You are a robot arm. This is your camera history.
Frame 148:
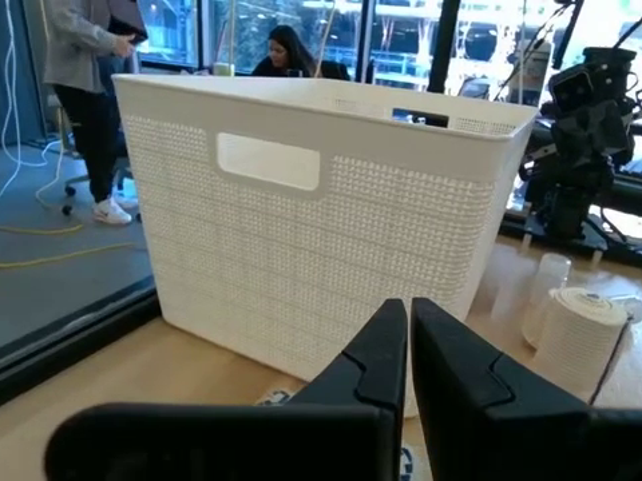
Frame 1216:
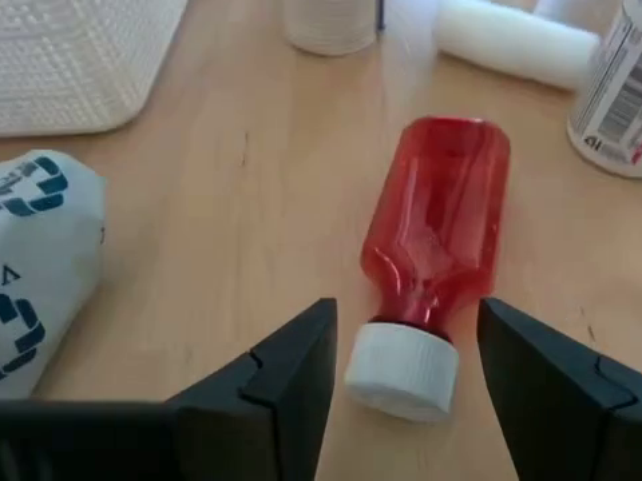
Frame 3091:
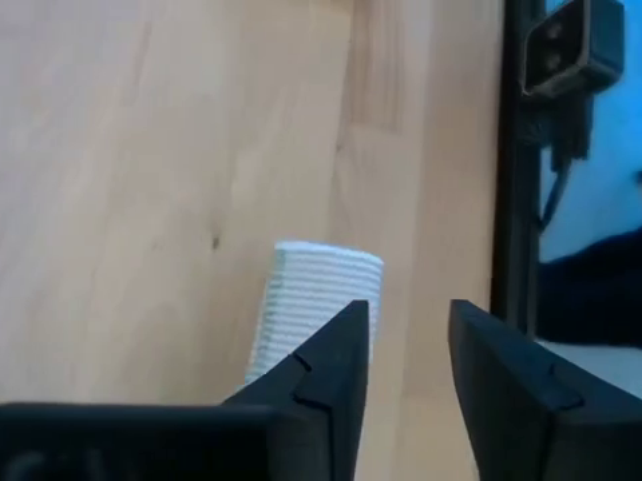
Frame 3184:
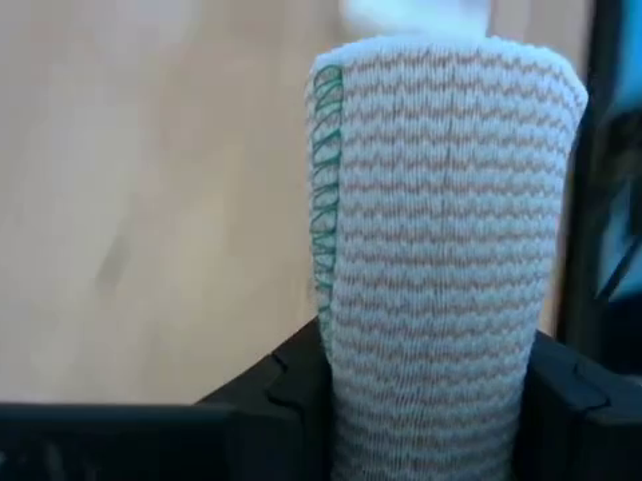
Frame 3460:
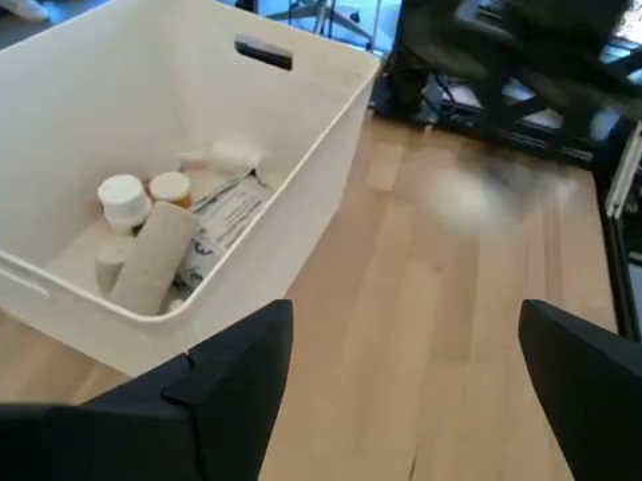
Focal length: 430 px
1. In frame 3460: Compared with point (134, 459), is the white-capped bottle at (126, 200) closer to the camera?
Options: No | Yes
No
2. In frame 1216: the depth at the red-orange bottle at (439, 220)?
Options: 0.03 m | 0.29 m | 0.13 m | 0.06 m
0.13 m
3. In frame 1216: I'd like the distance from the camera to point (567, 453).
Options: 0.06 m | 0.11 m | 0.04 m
0.06 m
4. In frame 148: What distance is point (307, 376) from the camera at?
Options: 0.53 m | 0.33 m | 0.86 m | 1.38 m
0.33 m
